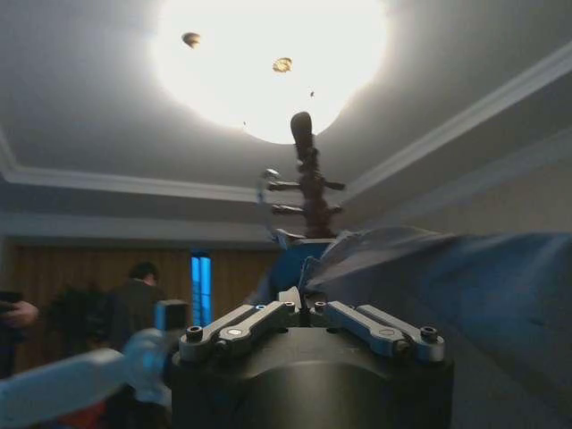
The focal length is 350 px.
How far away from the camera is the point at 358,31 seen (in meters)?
1.96

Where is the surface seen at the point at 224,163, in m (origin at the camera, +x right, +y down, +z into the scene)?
(-0.546, -0.524, 3.390)

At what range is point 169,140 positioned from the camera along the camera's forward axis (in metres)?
2.88

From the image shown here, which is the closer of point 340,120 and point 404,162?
point 340,120

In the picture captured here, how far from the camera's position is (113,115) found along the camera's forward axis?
2.49 m

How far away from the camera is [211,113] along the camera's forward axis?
2.58 metres

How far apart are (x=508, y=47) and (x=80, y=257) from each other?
4767mm

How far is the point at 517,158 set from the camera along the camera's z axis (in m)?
3.49

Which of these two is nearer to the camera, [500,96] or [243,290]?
[500,96]

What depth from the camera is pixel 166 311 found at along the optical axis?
519 millimetres

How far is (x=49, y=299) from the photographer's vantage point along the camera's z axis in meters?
4.03

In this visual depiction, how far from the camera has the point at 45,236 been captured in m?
3.88

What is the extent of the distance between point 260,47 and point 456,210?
10.351 ft

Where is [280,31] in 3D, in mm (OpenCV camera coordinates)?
(-5, -1014, 1897)

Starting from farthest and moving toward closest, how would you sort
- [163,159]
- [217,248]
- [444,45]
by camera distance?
1. [217,248]
2. [163,159]
3. [444,45]

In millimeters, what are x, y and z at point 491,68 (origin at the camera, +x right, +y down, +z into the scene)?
(1449, -1029, 2387)

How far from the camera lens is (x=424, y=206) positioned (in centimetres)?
452.0

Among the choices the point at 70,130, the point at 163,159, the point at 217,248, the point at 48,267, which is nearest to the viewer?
the point at 70,130

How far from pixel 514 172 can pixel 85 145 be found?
4.01 meters

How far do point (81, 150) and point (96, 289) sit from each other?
212.5cm

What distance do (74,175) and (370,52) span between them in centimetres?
280.4

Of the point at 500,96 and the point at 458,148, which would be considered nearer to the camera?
the point at 500,96

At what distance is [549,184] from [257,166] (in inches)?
108.47
